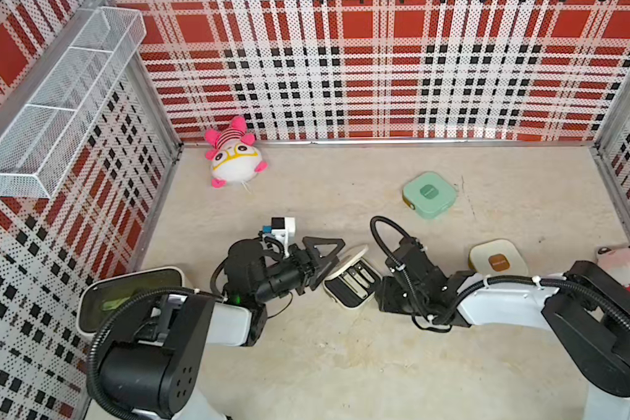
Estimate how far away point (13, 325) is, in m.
0.72
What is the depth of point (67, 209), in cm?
84.5
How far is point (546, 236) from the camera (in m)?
1.05
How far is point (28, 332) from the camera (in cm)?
75.2
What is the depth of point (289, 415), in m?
0.81
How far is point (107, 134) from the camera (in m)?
0.98
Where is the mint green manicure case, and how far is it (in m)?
(429, 195), 1.091 m
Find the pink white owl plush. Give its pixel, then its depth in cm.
(234, 158), 110.2 cm
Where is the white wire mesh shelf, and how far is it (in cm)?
(33, 159), 69.6 cm
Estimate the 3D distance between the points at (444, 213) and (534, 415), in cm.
45.5
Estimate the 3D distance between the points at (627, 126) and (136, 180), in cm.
124.5
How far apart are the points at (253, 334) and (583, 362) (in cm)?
47.9
